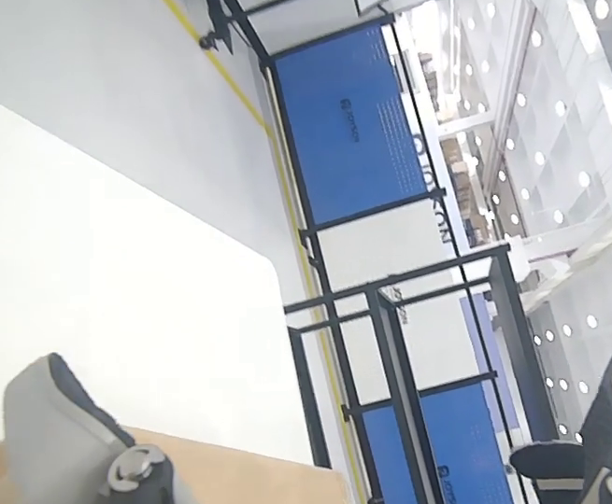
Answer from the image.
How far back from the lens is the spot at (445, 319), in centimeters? 311.7 centimeters
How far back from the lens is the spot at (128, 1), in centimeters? 215.8 centimeters
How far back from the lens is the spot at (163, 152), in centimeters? 202.2 centimeters
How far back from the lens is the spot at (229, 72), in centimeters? 311.3 centimeters
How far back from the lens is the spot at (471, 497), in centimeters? 270.3 centimeters
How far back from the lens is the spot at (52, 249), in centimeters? 38.7 centimeters
